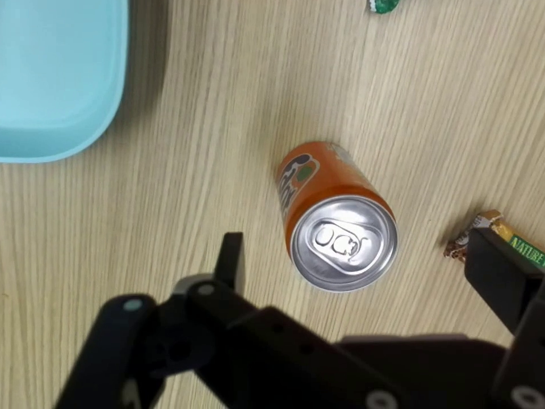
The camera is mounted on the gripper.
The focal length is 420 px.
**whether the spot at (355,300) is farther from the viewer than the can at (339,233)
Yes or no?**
Yes.

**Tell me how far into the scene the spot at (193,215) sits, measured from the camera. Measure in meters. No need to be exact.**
Roughly 0.31 m.

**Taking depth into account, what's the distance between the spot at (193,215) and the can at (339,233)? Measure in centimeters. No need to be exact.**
Roughly 14 cm.

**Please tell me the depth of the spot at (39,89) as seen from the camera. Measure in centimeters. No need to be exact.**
Roughly 27 cm.

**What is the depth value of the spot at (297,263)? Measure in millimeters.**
Roughly 204 mm.

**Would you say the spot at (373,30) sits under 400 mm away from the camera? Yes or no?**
Yes.

